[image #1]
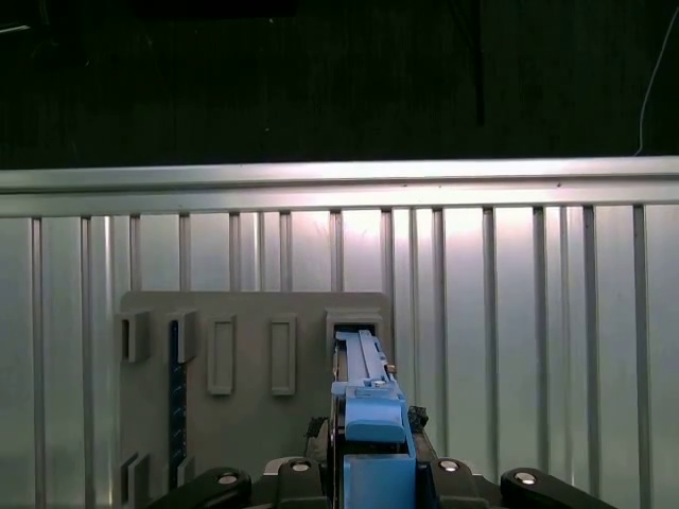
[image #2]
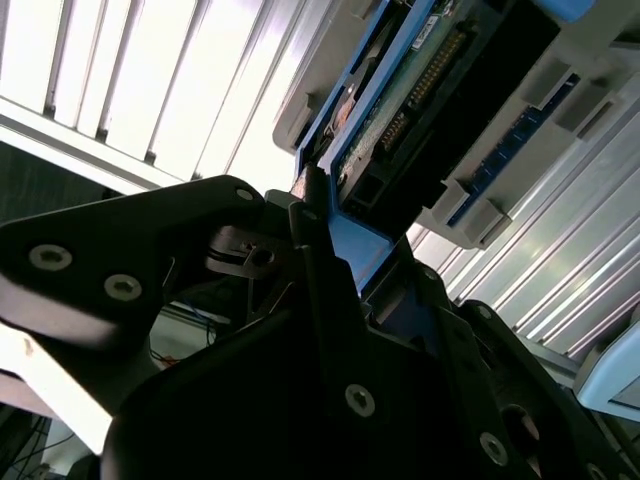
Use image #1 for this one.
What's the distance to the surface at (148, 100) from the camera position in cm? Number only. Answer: 115.3
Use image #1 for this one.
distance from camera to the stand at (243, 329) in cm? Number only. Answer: 31.5
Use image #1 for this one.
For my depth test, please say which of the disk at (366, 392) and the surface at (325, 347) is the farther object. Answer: surface at (325, 347)
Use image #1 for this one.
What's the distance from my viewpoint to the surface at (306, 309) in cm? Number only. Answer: 31.7
